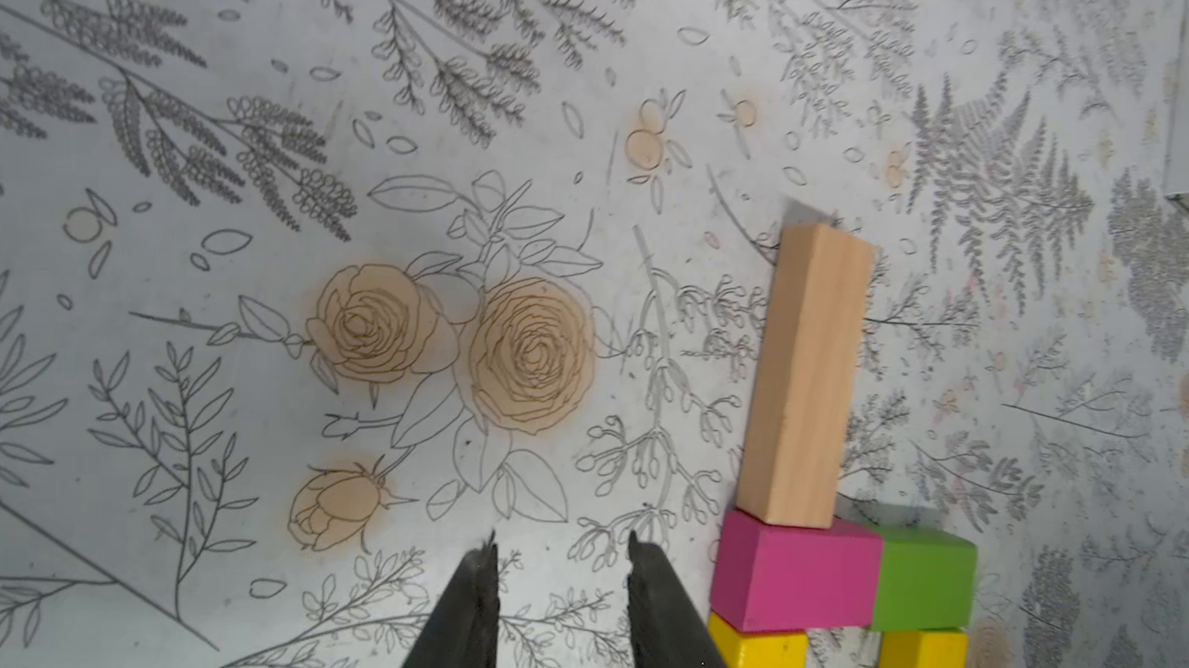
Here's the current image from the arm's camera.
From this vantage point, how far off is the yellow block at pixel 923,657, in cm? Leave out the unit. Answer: 18.8
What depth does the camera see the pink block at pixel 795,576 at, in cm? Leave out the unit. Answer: 15.8
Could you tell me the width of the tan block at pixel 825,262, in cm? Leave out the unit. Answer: 3.1
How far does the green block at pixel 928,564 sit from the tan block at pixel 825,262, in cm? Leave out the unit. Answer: 11.8
